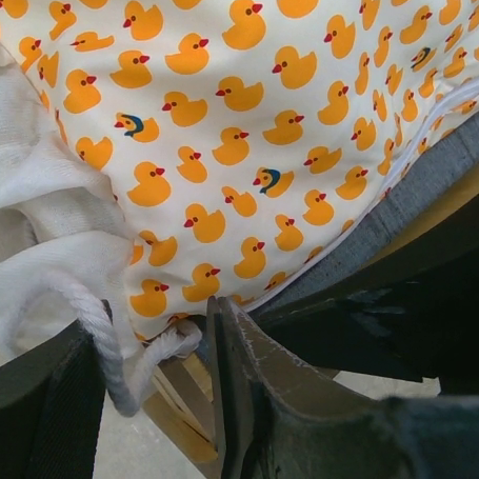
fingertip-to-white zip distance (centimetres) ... 22.8
